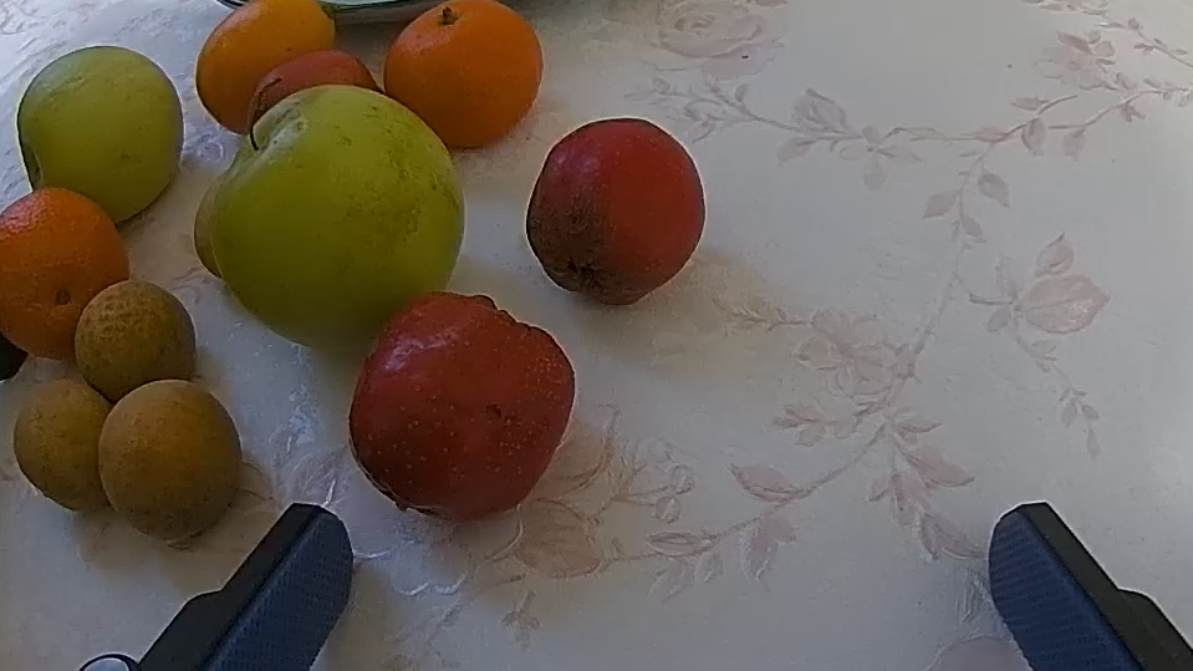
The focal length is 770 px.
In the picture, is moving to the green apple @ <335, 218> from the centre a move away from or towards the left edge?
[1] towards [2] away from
1
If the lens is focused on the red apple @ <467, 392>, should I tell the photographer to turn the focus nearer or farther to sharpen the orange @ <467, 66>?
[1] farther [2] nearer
1
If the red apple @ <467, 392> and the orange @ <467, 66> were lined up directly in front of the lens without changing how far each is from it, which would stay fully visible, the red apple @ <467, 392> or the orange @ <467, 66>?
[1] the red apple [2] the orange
1
